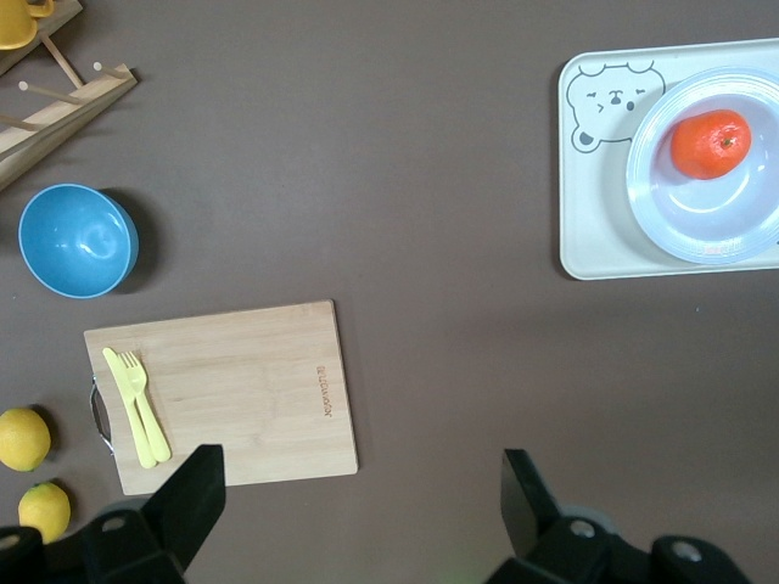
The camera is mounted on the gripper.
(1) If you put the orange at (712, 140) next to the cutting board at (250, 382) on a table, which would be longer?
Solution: The cutting board.
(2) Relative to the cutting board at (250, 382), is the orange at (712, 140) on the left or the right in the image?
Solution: Right.
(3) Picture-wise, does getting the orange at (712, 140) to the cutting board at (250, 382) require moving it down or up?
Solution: Down.
